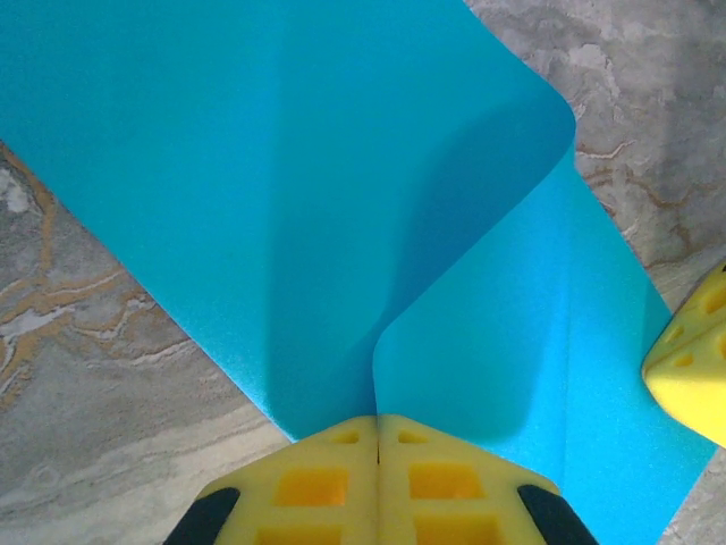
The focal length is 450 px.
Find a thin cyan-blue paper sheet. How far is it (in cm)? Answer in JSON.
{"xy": [338, 186], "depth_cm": 9.4}
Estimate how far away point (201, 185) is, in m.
0.09
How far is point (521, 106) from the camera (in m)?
0.11
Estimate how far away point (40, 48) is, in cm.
7.8
